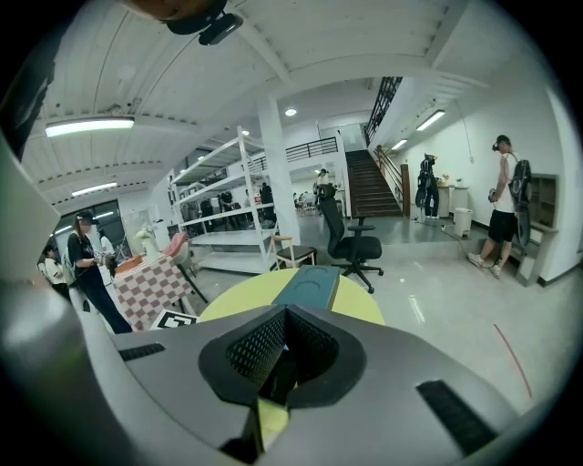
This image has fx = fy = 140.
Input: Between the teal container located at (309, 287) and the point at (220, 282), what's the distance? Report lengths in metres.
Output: 1.852m.
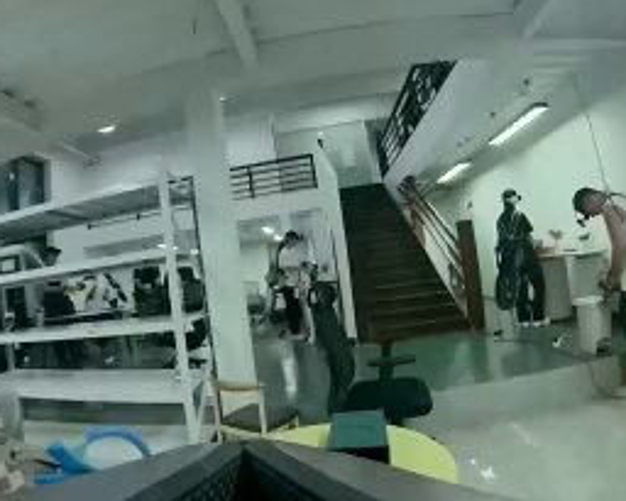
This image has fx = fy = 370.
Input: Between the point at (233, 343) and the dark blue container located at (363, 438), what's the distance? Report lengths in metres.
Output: 1.525m.
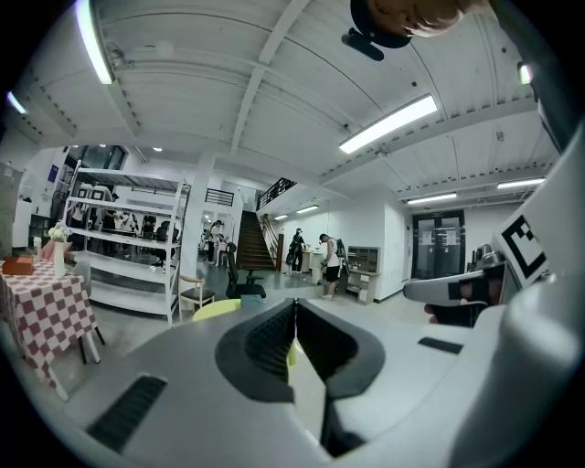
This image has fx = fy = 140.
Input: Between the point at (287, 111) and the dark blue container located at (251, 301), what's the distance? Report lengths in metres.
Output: 2.037m.
